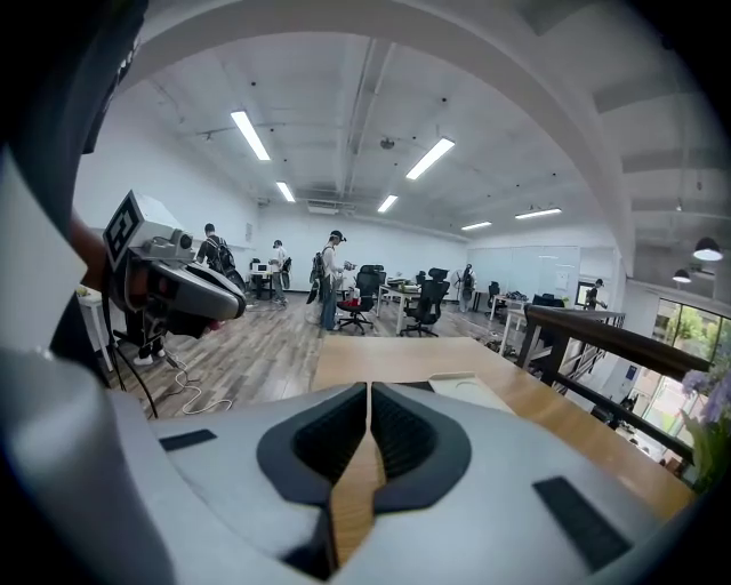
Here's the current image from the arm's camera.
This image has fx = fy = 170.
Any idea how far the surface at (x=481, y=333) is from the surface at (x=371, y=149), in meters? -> About 4.49 metres.
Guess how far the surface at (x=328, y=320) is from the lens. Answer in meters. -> About 2.96 metres.
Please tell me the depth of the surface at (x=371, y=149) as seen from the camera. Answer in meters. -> About 2.83 metres.
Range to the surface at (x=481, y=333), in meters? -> About 3.32 metres.
